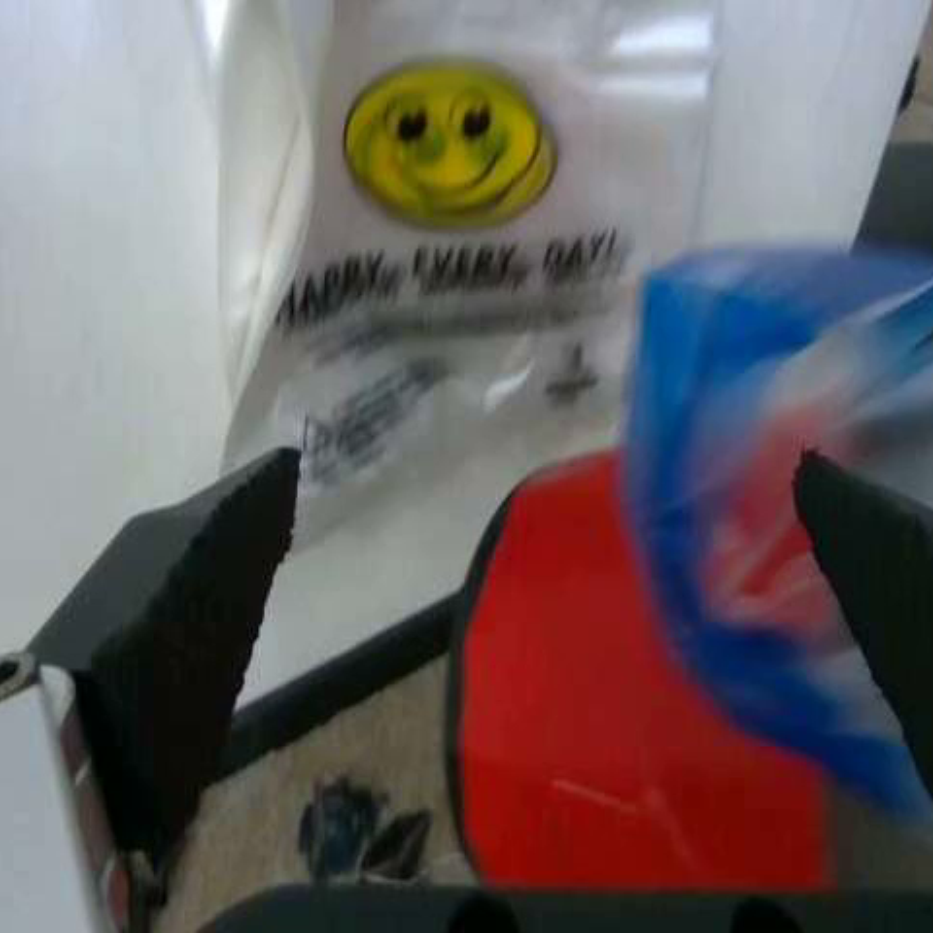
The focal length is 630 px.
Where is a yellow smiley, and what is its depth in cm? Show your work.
Position in the image: (449, 146)
Edges: (345, 143), (552, 143)
Size in pixels = 552 - 345 = 207 px
True size ≈ 11.7 cm
Depth = focal length · true size / size in pixels = 630 · 11.7 / 207 = 35.6 cm
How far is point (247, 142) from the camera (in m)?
0.259
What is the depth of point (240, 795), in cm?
50.9
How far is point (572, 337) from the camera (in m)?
0.430
